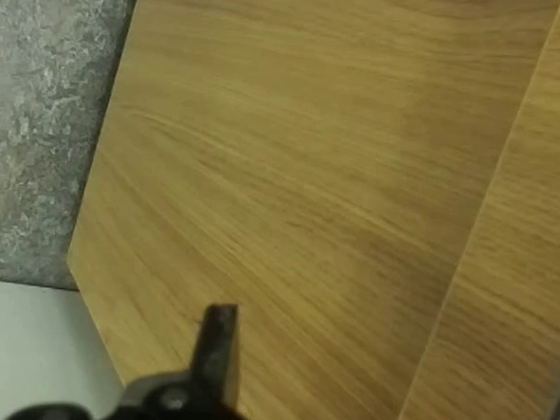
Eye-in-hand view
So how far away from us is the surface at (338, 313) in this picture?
Roughly 297 mm
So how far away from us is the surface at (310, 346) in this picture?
Roughly 310 mm
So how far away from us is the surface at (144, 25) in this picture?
Roughly 665 mm
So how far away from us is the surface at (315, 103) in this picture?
Roughly 356 mm
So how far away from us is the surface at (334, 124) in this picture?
Roughly 335 mm
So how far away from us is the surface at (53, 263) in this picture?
Roughly 864 mm
